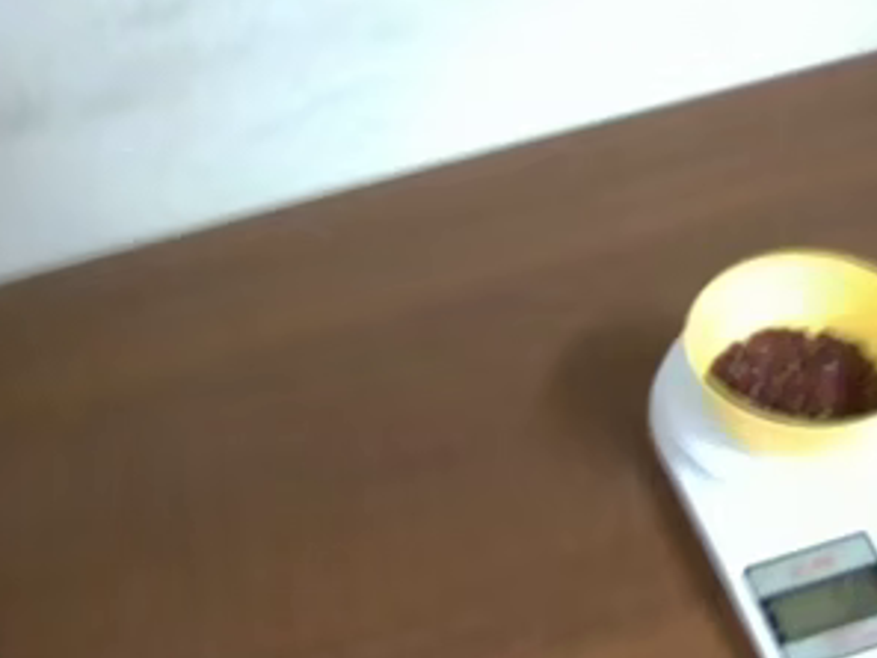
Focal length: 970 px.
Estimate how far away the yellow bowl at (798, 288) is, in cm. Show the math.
True size ≈ 10.5 cm
Edges: (769, 255), (857, 430)
Size in pixels = √((857 − 769)² + (430 − 255)²) = 196 px
Depth = focal length × true size / size in pixels = 970 × 10.5 / 196 = 52.0 cm
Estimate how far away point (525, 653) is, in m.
0.48
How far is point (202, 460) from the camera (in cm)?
59.1
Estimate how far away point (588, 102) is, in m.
0.76
